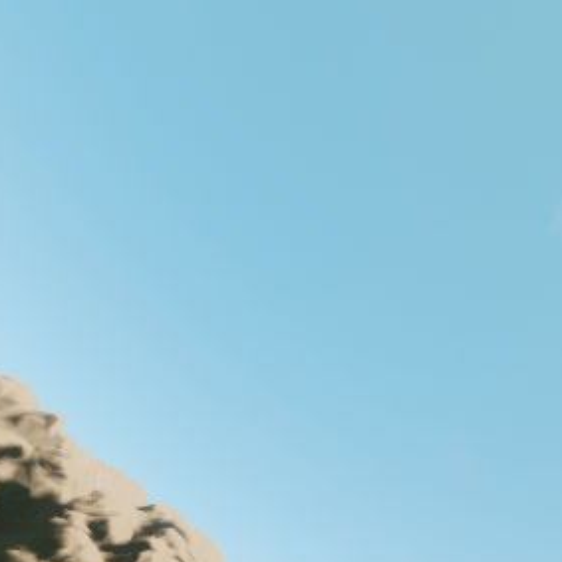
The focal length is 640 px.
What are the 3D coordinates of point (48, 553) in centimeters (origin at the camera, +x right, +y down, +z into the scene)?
(-1667, 1964, 4451)

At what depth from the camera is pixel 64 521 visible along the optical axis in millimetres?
47953

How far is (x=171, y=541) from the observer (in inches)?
1983

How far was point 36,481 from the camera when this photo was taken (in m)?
51.8

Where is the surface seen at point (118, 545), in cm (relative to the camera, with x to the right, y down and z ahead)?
(-1252, 2040, 4770)

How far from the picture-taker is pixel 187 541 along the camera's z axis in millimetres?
51467

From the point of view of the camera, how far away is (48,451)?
5518 cm

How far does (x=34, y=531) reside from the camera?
46.7 metres

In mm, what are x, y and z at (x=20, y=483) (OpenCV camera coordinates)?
(-21434, 16858, 51301)

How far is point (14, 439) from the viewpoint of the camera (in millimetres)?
56413

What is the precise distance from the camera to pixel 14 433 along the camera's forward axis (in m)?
57.8

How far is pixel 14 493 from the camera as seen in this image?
50.9 metres
